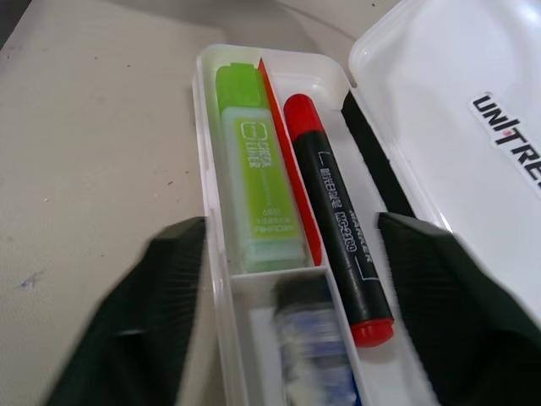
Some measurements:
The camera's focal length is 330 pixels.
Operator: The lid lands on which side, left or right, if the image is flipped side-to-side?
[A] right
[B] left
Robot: B
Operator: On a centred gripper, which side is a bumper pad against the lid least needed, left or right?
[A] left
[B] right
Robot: A
